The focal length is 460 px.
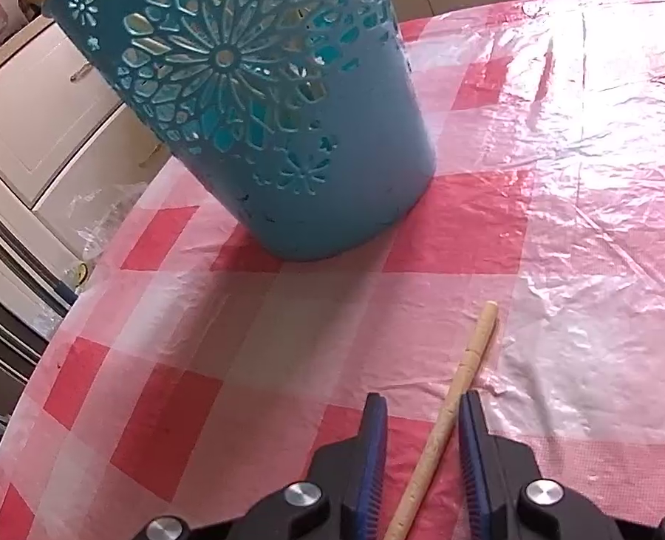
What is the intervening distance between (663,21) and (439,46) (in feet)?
0.533

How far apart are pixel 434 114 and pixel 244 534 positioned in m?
0.229

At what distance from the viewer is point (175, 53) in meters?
0.129

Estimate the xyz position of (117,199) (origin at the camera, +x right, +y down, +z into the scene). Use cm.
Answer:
(-54.3, -17.9, 103.7)

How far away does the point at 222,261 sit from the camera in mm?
245

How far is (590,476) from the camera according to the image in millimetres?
93

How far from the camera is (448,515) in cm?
10.7

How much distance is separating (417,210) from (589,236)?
2.99 inches

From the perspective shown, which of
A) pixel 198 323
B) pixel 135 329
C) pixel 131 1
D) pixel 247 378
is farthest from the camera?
pixel 135 329

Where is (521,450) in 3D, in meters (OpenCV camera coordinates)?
(0.040, 0.040, 0.088)

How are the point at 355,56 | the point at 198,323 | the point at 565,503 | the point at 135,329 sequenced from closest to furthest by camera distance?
the point at 565,503
the point at 355,56
the point at 198,323
the point at 135,329

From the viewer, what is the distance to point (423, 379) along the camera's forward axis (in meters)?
0.140

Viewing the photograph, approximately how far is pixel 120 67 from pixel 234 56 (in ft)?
0.146

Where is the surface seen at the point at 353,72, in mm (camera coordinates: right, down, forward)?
(5, -70, 152)

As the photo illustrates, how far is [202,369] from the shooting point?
7.73 inches

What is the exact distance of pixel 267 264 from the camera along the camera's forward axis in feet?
0.729

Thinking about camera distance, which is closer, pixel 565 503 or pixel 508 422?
pixel 565 503

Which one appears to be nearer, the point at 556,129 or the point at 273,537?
the point at 273,537

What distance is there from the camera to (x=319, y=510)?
0.248 ft

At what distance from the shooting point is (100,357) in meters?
0.250

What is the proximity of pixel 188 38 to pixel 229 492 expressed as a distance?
152 millimetres

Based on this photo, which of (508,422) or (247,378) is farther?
(247,378)

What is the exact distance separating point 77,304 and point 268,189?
0.751 ft
